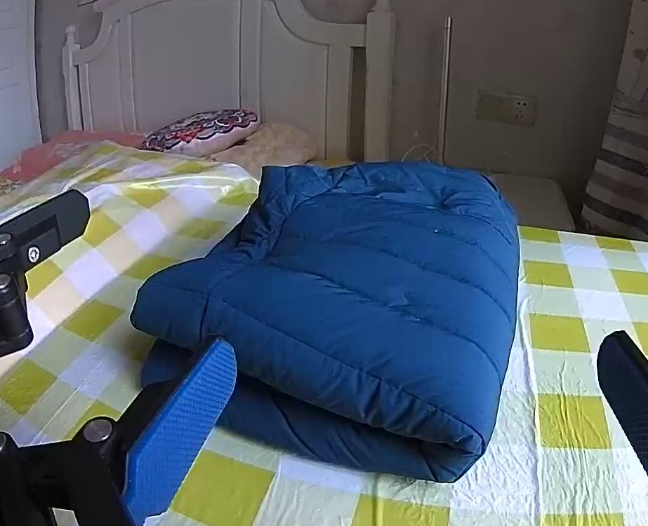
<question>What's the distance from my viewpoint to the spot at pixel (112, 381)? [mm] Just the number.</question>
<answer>367</answer>
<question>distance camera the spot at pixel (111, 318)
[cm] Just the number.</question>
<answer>44.9</answer>
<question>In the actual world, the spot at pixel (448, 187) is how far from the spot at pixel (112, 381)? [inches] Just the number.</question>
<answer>16.6</answer>
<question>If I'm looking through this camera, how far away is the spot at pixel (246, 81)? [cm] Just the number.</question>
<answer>136.1</answer>
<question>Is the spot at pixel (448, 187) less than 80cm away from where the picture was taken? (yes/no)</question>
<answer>Yes.</answer>
